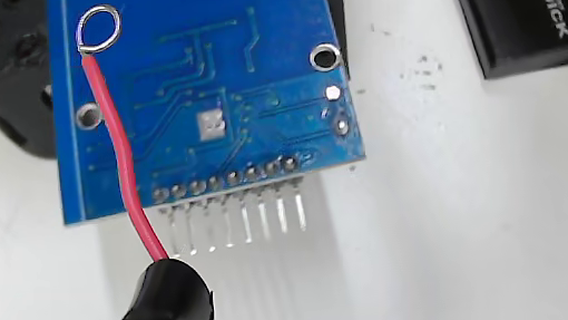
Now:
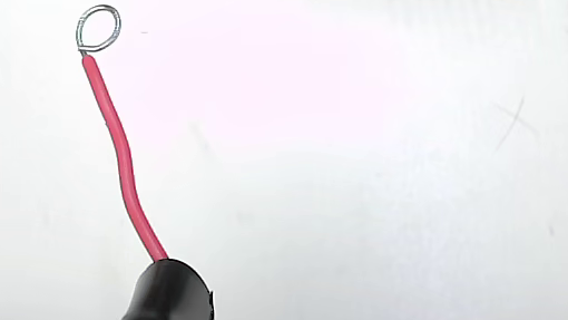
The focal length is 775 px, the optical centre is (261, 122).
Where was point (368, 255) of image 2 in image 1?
out of view
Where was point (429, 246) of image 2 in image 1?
out of view
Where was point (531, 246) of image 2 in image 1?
out of view
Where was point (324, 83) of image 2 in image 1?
out of view
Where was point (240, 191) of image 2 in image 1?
out of view
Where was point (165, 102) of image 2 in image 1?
out of view
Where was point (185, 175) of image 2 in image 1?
out of view
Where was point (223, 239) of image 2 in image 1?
out of view
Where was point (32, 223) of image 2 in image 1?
out of view
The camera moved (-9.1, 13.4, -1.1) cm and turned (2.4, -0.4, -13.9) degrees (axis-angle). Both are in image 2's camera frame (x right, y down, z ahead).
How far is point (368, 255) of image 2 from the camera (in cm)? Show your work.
Same point in image 1: out of view, so can't triangulate
Depth by eye ≈ 24.1 cm
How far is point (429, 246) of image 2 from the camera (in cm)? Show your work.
Same point in image 1: out of view, so can't triangulate
Depth by eye ≈ 24.0 cm
